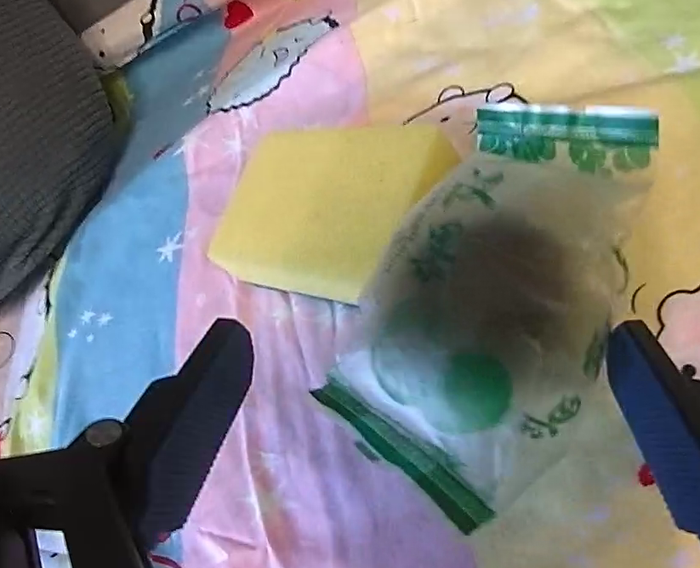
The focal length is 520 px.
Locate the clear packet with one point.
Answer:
(499, 304)

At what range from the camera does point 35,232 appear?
0.318m

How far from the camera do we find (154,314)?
259mm

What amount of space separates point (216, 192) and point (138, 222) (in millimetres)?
65

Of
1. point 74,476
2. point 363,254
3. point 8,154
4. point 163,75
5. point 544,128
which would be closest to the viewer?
point 74,476

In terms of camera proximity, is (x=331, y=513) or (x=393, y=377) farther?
(x=331, y=513)

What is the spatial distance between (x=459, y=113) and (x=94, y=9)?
37.6 cm

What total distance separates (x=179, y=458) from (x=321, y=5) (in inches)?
13.21

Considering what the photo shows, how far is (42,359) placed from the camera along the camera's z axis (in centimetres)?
30.5

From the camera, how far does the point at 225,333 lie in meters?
0.111

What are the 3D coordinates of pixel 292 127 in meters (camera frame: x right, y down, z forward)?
(-0.032, -0.082, 0.267)

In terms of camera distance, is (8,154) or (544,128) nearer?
(544,128)

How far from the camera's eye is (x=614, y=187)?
12.8cm

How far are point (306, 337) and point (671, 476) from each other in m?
0.144

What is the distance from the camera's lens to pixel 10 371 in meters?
0.350

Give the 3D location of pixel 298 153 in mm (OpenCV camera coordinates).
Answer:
(-21, -51, 203)

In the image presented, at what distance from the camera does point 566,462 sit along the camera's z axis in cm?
13.2

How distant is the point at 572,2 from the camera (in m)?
0.200
